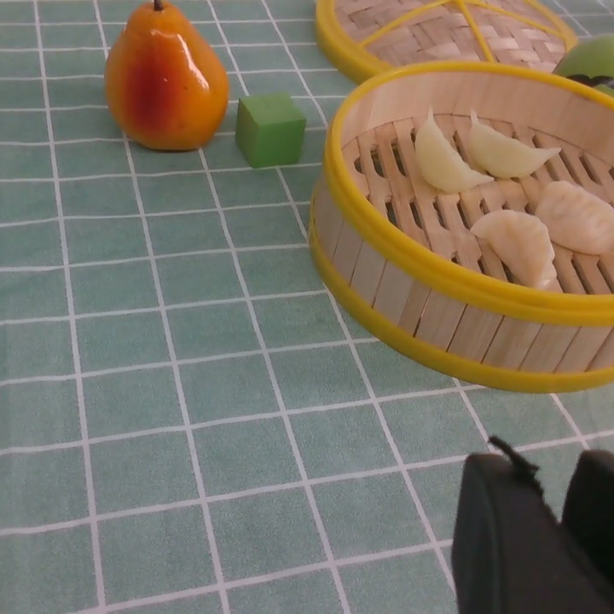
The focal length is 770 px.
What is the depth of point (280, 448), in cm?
36.1
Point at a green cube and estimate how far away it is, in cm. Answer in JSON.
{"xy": [271, 122], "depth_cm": 49.1}
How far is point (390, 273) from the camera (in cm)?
38.5
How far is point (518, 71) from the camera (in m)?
0.505
